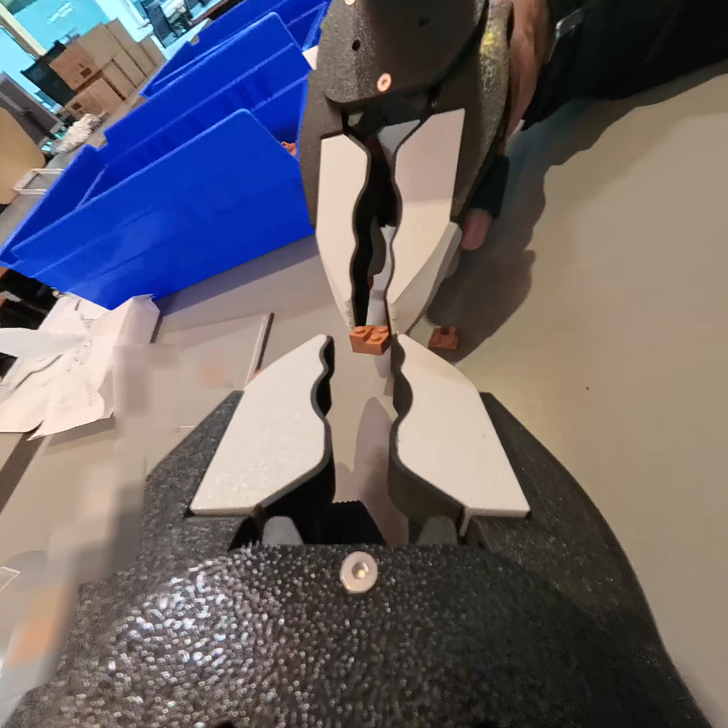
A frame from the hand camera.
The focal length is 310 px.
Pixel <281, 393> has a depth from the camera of 9.2 centimeters.
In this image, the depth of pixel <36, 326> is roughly 147.8 centimeters.
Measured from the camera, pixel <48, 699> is 4.0 centimeters away.
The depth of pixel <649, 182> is 17.2 centimeters.
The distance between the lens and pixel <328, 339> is 12.0 centimeters.
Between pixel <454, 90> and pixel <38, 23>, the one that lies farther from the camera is pixel <38, 23>.
